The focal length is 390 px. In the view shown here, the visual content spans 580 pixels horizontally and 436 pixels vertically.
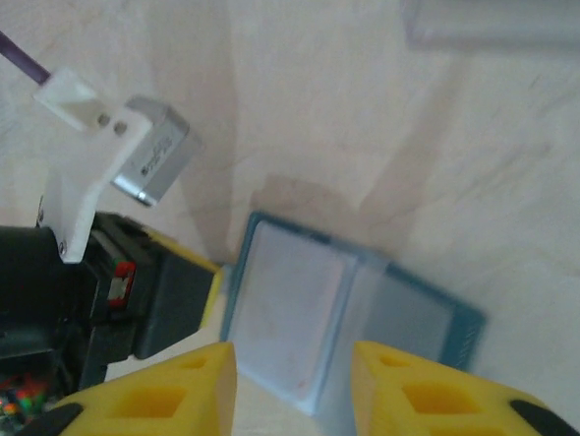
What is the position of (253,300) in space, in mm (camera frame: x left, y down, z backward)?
(23, 50, -236)

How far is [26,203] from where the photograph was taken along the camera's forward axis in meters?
0.420

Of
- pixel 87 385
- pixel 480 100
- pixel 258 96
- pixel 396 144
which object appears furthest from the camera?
pixel 258 96

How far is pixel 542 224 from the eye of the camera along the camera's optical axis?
6.67 inches

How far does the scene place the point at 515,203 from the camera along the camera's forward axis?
6.89 inches

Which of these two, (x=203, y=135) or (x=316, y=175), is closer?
(x=316, y=175)

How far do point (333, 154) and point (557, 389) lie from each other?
15.3cm

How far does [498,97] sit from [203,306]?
18.4 cm

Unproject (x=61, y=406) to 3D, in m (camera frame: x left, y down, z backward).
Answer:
(0.038, 0.031, -0.063)

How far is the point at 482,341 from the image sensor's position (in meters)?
0.181

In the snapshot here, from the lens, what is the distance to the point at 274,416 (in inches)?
9.49

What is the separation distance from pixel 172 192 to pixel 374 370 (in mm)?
251

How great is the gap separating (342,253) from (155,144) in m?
0.108

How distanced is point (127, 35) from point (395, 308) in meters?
0.313

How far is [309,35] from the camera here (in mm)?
234

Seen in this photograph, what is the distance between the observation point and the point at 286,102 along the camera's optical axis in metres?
0.242

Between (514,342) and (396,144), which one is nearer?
(514,342)

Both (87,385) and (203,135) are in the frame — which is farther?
(203,135)

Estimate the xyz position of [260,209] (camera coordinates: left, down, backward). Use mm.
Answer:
(19, -6, -251)

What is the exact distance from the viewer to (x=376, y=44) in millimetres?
211

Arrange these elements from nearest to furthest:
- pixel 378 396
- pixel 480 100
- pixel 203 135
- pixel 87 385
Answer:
pixel 378 396
pixel 87 385
pixel 480 100
pixel 203 135

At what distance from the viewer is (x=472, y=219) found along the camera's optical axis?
18.4cm

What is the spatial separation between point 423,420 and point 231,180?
222 millimetres
